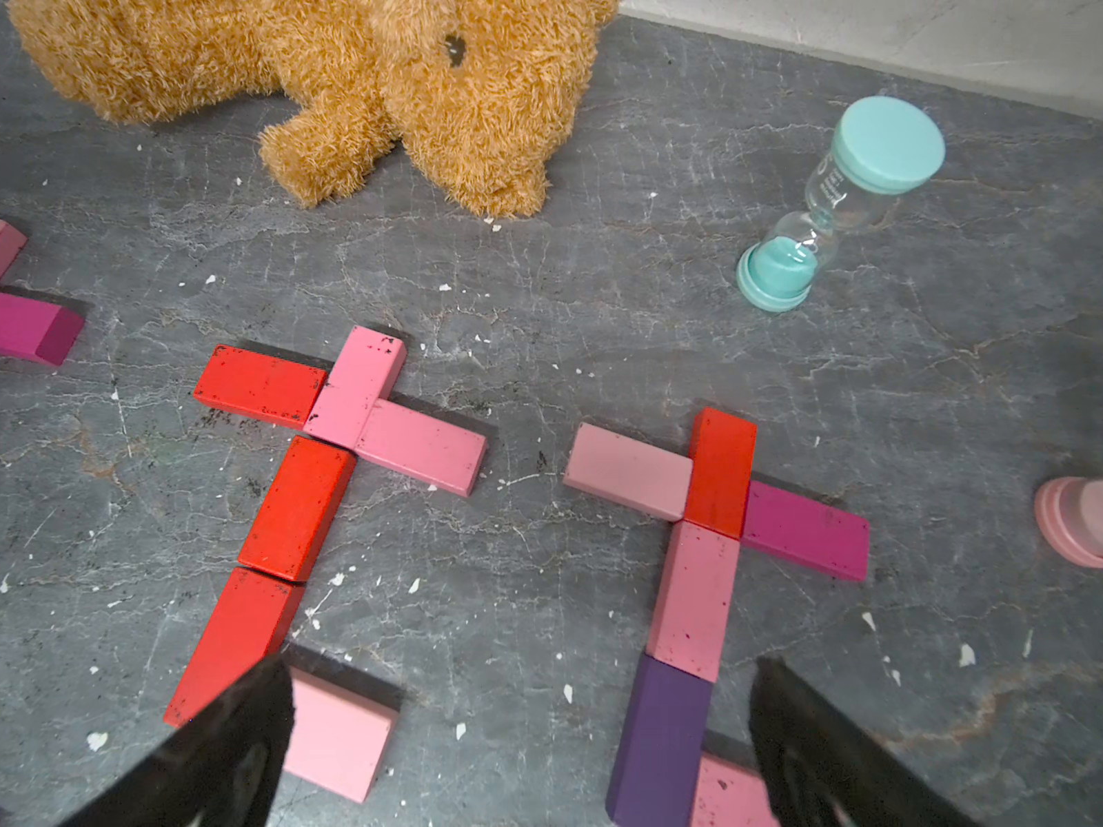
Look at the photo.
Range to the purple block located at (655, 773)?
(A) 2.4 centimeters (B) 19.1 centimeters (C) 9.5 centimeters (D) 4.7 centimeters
B

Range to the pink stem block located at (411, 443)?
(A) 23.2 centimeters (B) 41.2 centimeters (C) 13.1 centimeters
A

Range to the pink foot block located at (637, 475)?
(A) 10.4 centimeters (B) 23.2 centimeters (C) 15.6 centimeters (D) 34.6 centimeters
B

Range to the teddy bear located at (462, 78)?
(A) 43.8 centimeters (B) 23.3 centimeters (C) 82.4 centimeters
B

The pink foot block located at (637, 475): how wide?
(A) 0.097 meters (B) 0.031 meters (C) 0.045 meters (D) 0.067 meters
B

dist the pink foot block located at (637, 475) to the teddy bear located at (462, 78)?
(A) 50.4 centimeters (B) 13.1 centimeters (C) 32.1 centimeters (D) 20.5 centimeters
D

